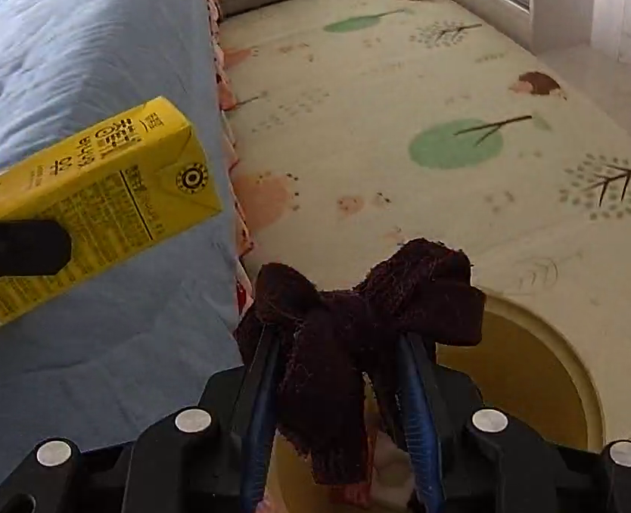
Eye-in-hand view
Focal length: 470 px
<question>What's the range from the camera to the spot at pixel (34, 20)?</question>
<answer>about 0.573m</answer>
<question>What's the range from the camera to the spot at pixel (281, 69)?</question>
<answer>about 1.306m</answer>
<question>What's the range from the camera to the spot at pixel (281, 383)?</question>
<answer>about 0.102m</answer>
